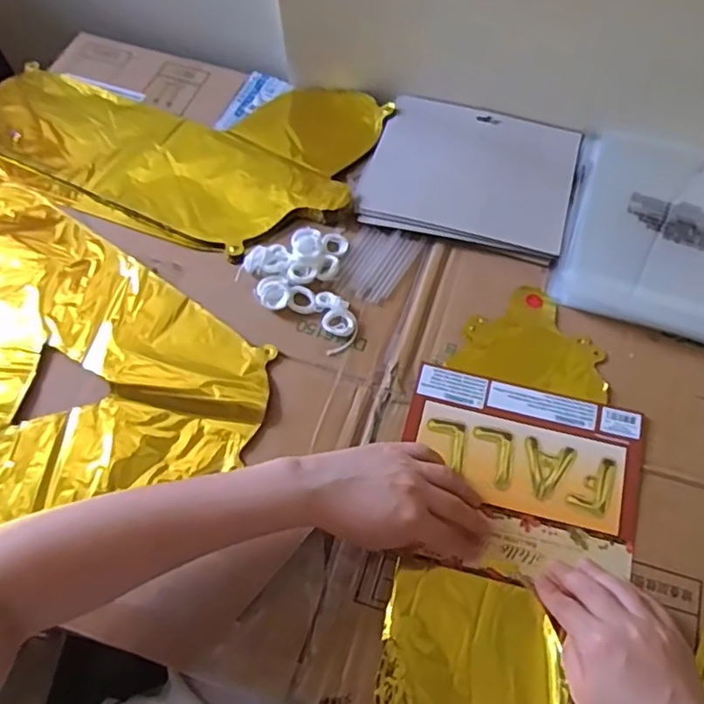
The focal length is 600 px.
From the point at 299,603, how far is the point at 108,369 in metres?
0.251

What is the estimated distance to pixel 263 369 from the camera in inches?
20.32

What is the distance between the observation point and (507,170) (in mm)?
651

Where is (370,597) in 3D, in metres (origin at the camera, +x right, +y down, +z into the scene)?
(0.014, 0.181, 0.433)

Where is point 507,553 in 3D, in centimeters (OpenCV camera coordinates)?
(11.9, 15.4, 44.4)

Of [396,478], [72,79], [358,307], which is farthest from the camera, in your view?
[72,79]

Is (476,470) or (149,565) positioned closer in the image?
(149,565)

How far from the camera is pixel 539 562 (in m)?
0.438

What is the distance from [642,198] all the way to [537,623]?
41.9cm

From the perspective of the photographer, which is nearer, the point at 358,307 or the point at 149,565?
the point at 149,565

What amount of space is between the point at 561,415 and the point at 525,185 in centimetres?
27.9

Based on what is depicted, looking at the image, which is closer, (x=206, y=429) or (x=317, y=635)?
(x=317, y=635)

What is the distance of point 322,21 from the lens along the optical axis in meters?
0.646

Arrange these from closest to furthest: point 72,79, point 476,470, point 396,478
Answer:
1. point 396,478
2. point 476,470
3. point 72,79

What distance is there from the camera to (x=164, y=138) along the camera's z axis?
65.1cm

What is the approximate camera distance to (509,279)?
0.560 m

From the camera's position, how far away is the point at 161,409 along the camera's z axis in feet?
1.659

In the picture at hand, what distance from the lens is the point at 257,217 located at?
59.5 centimetres

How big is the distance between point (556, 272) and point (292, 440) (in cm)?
28.7

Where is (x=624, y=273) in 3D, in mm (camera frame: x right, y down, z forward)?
(254, -72, 551)

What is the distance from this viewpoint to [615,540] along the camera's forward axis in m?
0.444

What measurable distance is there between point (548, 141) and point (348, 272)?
0.270 m

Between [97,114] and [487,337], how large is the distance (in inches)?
18.79
